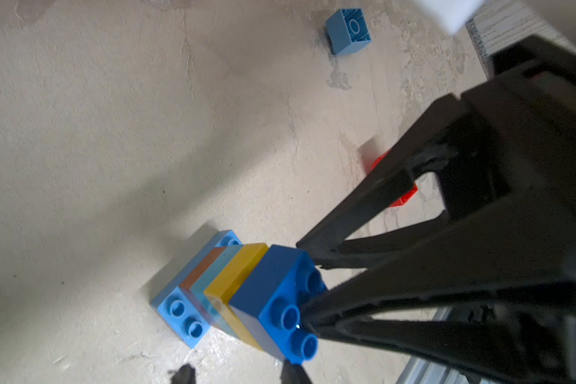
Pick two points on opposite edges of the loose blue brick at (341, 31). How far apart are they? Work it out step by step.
Physical size ≈ 4.0 cm
Edges: (327, 36), (366, 25)
Apparent size = √((366 − 327)² + (36 − 25)²) = 41 px
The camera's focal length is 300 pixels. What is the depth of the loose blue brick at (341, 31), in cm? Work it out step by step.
Depth = focal length × physical size ÷ apparent size = 300 × 4.0 ÷ 41 = 29.3 cm
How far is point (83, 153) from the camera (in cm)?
17.1
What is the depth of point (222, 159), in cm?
21.5
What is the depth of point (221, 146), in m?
0.216
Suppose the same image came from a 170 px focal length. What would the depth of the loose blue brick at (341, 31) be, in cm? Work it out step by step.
Depth = focal length × physical size ÷ apparent size = 170 × 4.0 ÷ 41 = 16.6 cm
